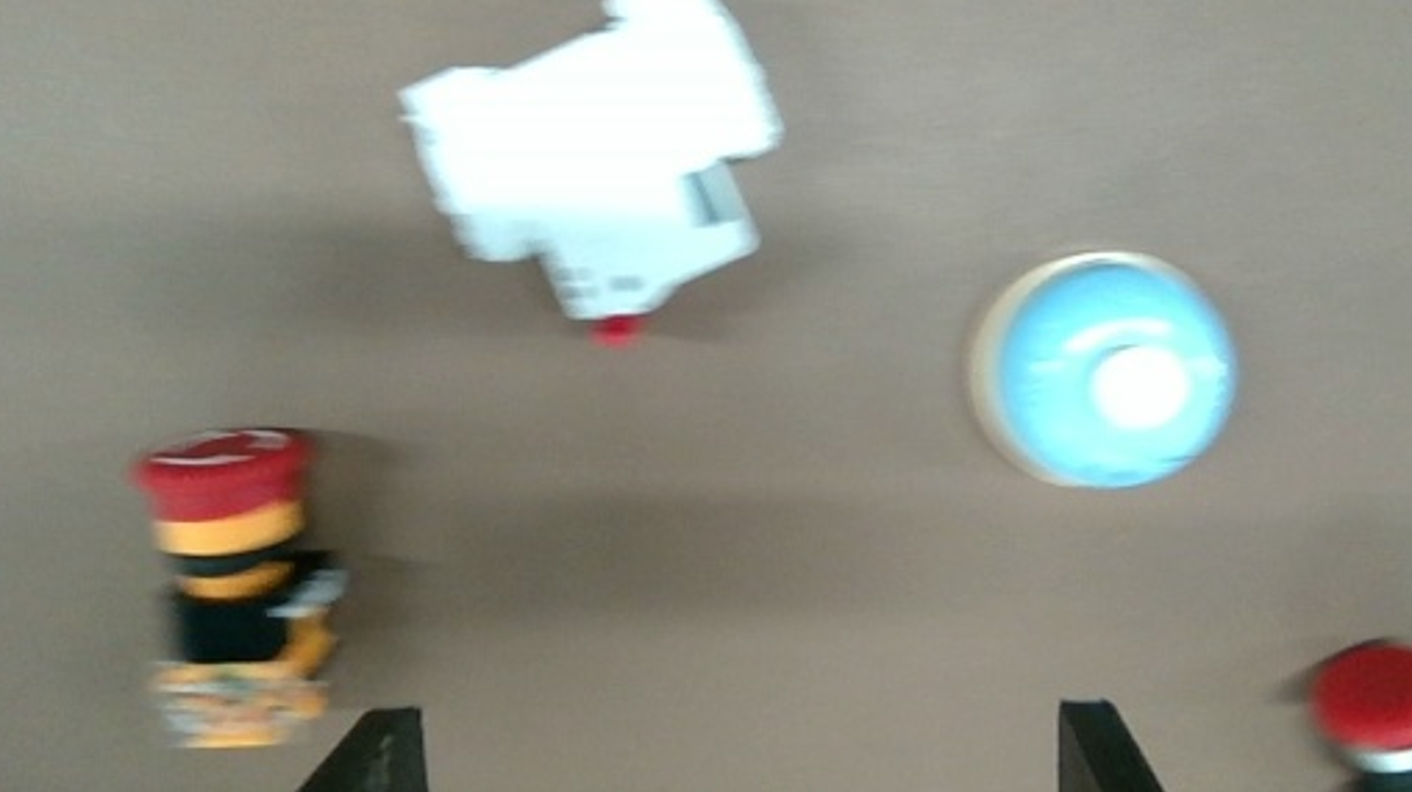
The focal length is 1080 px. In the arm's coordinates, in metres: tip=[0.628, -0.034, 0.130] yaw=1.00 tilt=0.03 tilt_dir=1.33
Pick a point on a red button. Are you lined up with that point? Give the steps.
Red button: pixel (1402, 732)
Where the gripper would land: (756, 495)
Gap right in the image ≈ 0.170 m
Gap up in the image ≈ -0.061 m
Image right, in the arm's axes = (cos(yaw), sin(yaw)) = (cos(1.00), sin(1.00)) = (0.540, 0.841)
Image up, in the arm's axes = (-sin(yaw), cos(yaw)) = (-0.841, 0.540)
Move = gap right * image right + gap up * image up = 0.170 * (0.540, 0.841) + (-0.061) * (-0.841, 0.540) = (0.143, 0.110) m
Target = tip + move = (0.628, -0.034) + (0.143, 0.110) = (0.771, 0.076) m
Distance to move = sqrt(0.143^2 + 0.110^2) = 0.180 m
Lined up (within 0.02 m)? 0.180 >= 0.02, so no
